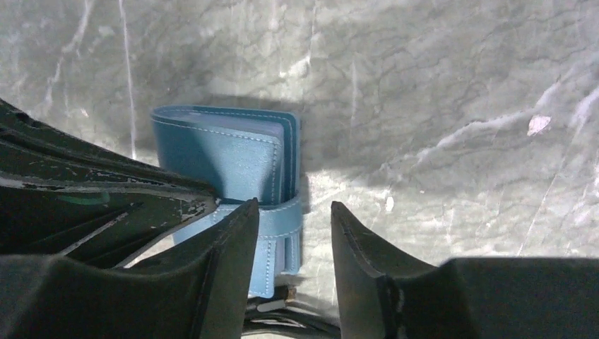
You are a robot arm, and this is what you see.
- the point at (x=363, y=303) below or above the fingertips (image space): Below.
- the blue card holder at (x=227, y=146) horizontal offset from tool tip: Left by 3 cm.
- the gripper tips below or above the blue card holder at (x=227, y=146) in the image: Below.
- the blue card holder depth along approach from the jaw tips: 2 cm.
